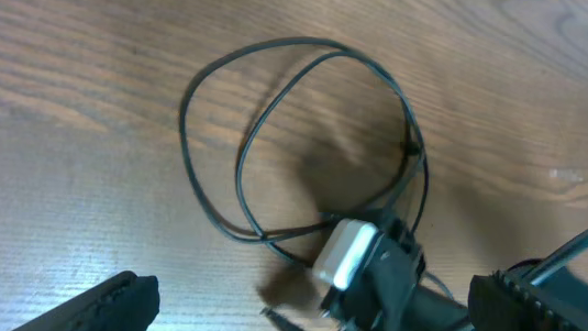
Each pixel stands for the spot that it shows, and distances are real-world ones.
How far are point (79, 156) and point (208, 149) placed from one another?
9.1 cm

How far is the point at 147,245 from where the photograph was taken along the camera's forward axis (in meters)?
0.28

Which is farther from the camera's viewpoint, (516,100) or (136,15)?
(516,100)

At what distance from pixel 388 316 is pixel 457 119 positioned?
273 mm

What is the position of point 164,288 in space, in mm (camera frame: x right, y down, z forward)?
(-102, 97, 287)

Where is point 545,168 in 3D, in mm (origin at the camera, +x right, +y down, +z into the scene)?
(355, 5, 479)

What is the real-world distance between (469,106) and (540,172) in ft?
0.54

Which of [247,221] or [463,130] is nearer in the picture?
[247,221]

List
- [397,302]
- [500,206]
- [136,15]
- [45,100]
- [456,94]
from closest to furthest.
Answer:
[397,302]
[45,100]
[136,15]
[456,94]
[500,206]

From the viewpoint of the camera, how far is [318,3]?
1.112 feet

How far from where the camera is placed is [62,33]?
0.26 meters

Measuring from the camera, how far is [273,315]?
11.41 inches

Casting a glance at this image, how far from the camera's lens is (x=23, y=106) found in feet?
0.82

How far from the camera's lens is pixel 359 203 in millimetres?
359

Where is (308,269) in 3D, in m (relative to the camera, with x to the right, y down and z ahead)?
(0.014, 0.098, 0.336)

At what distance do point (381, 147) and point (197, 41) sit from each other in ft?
0.67

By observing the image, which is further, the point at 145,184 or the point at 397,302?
the point at 145,184

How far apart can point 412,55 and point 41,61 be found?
335 millimetres

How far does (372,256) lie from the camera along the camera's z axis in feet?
0.69

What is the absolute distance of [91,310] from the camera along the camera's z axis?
0.07 metres

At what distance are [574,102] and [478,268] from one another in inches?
12.00

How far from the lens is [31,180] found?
0.25 metres

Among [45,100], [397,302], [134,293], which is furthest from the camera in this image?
[45,100]
